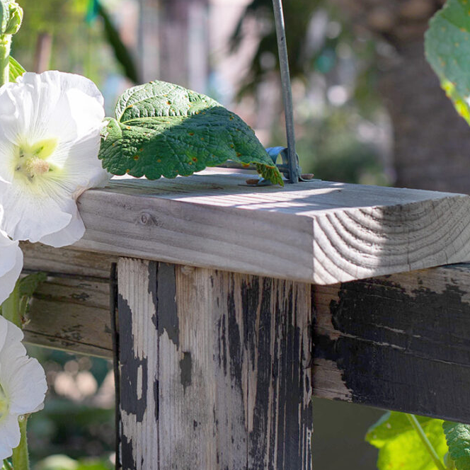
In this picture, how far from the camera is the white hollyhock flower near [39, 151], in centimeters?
65.2

